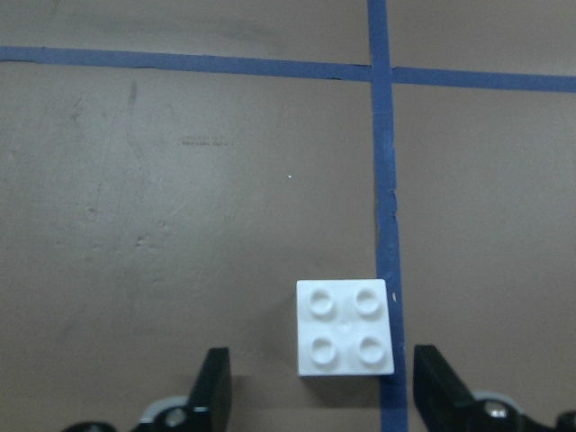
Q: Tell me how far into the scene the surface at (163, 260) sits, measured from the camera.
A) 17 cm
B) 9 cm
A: A
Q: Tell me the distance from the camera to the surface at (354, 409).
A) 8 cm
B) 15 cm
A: B
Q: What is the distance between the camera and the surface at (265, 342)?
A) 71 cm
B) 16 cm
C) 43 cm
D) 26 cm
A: B
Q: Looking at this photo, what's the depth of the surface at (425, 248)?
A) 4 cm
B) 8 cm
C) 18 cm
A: C
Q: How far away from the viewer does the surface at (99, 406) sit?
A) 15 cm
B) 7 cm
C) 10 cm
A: A
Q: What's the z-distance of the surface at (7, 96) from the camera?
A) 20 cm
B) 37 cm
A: A
